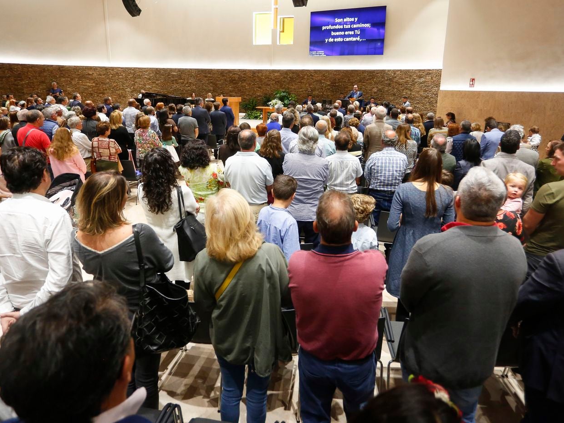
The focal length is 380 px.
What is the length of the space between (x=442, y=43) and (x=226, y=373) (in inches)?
581

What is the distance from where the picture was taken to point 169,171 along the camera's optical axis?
275cm

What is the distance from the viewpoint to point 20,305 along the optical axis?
2.24m

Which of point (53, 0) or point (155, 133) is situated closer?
point (155, 133)

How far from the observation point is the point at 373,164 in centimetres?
382

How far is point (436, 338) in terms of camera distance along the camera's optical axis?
1653 mm

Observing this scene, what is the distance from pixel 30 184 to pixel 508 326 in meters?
2.66

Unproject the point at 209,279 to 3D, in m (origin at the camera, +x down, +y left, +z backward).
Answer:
(0.33, 0.35, -1.85)

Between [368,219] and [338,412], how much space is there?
1353 millimetres

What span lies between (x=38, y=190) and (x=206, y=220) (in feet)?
3.34

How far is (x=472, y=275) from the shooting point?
1.54 m

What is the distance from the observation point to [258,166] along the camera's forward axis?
3632mm

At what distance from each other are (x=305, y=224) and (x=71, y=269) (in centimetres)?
217

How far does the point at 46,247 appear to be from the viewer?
2.08m

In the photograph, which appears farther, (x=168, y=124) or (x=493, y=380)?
(x=168, y=124)

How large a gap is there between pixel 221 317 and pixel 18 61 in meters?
18.6

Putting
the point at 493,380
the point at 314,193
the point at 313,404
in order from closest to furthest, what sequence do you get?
the point at 313,404 → the point at 493,380 → the point at 314,193

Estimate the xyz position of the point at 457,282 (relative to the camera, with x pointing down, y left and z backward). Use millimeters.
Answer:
(291, -721, -1549)

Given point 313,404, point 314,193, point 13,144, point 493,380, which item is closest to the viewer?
point 313,404

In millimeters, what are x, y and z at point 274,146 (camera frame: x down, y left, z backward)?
(-750, 84, -4411)

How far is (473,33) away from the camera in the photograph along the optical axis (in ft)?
36.4

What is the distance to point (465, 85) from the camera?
1165cm

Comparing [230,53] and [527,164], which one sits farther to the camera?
[230,53]
